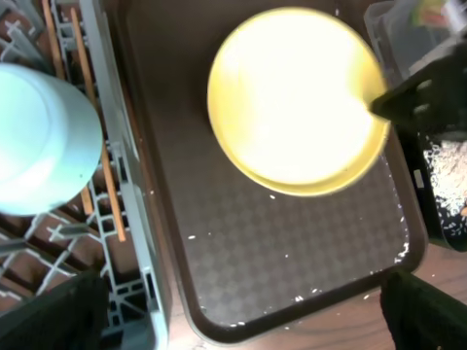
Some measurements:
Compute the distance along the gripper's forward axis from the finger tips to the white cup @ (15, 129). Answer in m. 0.136 m
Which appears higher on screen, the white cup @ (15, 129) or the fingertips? the white cup @ (15, 129)
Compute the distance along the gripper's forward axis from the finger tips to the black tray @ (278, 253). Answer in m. 0.206 m
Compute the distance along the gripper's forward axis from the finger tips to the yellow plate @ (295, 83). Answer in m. 0.286 m
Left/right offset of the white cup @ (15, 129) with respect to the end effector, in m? 0.155 m to the left
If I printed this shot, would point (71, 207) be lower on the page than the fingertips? no
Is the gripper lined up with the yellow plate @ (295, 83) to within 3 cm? no
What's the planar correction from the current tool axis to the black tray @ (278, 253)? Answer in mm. 42 mm to the right and 159 mm down
